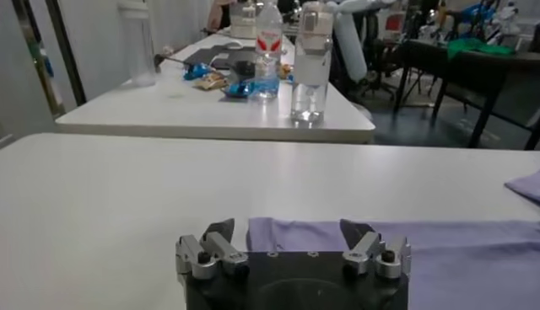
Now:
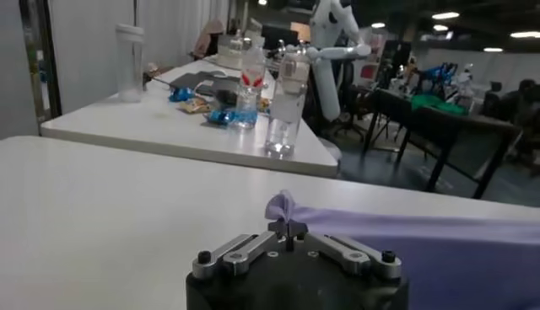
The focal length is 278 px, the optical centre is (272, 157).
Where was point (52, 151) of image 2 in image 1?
[67, 147]
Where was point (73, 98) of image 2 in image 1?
[97, 91]
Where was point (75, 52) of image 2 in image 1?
[91, 44]
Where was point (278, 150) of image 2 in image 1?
[305, 118]
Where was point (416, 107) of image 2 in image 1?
[453, 53]
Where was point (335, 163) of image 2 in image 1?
[372, 126]
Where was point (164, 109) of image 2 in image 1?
[179, 88]
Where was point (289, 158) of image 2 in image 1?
[320, 126]
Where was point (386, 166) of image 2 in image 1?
[422, 124]
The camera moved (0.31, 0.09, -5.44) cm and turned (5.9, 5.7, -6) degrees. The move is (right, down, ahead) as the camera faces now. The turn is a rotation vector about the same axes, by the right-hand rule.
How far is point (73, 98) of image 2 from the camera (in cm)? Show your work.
Same point in image 1: (97, 91)
Lens distortion: small
Without the rotation = (97, 91) rotated by (-5.9, -5.7, 6) degrees = (67, 97)
Disparity in x = 67 − 73 = -6 px, too small to triangulate
Depth ≈ 188.4 cm
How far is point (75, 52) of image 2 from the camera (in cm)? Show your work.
Same point in image 1: (91, 44)
Lens distortion: small
Without the rotation = (91, 44) rotated by (-5.9, -5.7, 6) degrees = (70, 50)
Disparity in x = 70 − 75 = -5 px, too small to triangulate
Depth ≈ 183.3 cm
